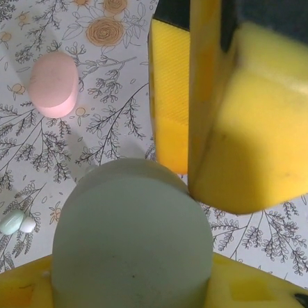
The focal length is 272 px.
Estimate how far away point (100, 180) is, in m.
0.07
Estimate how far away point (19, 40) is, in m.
0.28
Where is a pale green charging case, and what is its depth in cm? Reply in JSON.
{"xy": [129, 237], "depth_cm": 6.3}
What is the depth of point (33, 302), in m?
0.06
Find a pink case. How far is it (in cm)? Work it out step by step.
Pixel: (54, 83)
Edge pixels: (52, 52), (52, 117)
Size in pixels = 117 - 52 = 65 px
True size: about 5.9 cm
Distance = focal length * true size / size in pixels = 272 * 5.9 / 65 = 24.7 cm
